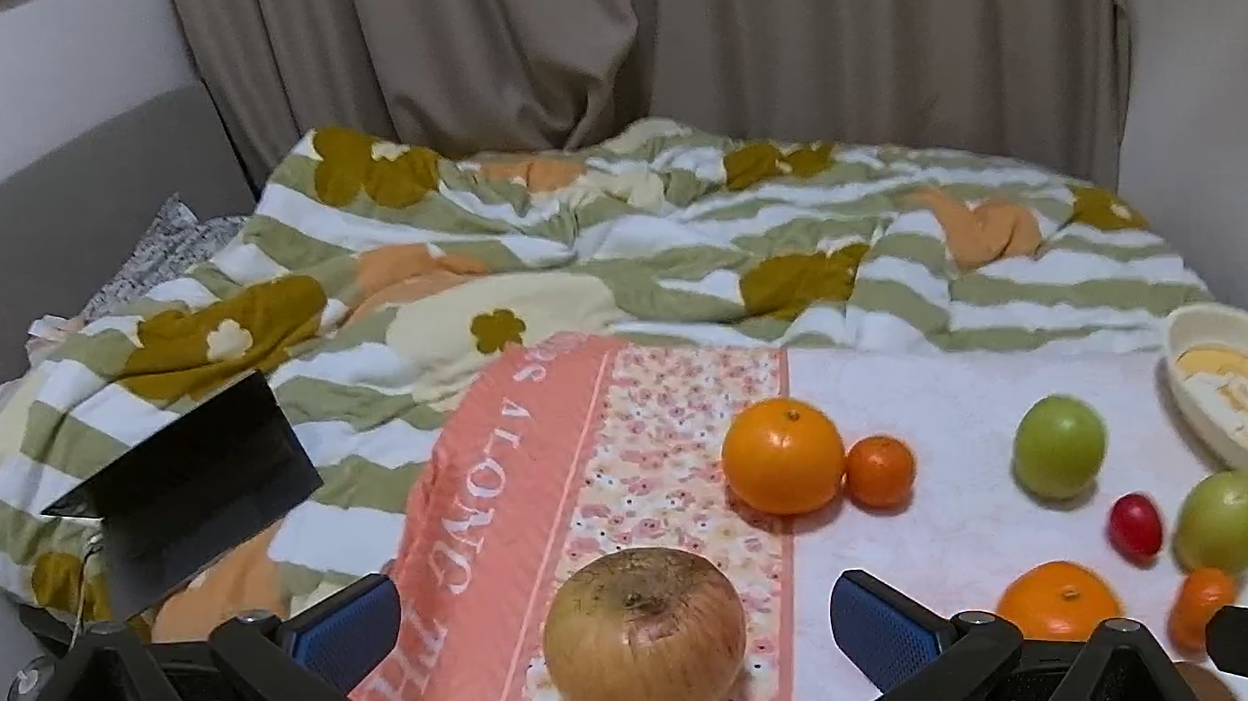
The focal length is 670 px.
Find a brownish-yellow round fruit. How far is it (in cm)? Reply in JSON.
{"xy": [646, 642], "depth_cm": 20.8}
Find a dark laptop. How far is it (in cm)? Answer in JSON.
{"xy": [185, 489], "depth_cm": 68.6}
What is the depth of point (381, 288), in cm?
90.2
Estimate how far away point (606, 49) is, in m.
1.175
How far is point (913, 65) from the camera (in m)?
1.216
